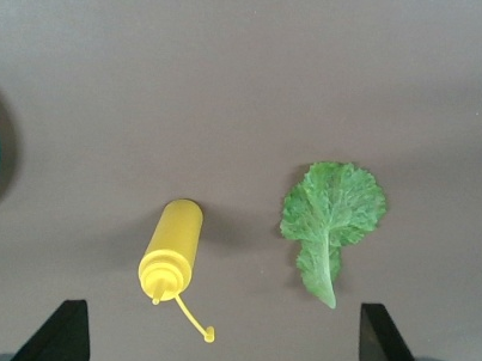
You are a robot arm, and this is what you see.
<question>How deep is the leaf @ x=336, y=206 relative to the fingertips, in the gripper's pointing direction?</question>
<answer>around 36.1 cm</answer>
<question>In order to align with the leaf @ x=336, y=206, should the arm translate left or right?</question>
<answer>right</answer>
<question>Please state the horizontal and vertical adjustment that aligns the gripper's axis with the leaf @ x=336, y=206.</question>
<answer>10.3 cm right, then 5.2 cm down</answer>
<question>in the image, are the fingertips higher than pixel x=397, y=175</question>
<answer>no</answer>
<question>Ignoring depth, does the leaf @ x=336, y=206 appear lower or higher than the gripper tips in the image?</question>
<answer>higher</answer>
